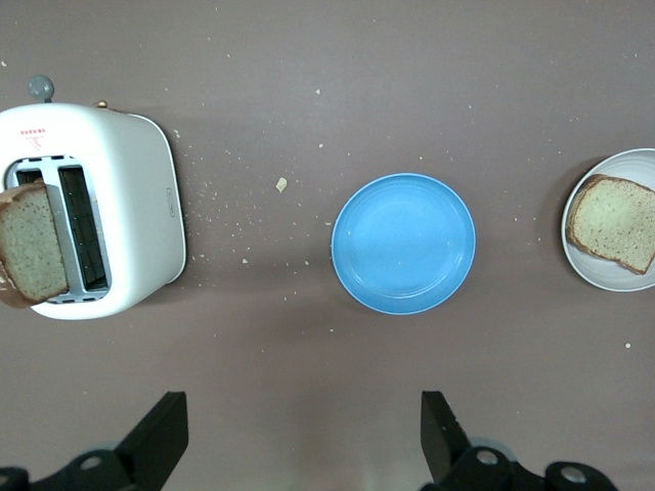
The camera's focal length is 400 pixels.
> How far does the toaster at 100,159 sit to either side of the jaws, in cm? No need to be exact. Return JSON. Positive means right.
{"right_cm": -22}
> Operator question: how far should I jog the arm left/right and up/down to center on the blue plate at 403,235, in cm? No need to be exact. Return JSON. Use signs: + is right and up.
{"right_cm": 11, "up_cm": 5}
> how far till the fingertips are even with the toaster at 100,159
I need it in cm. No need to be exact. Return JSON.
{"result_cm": 23}
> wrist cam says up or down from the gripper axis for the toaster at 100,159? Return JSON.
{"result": "up"}
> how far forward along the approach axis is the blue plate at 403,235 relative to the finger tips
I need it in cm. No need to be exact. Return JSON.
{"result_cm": 40}
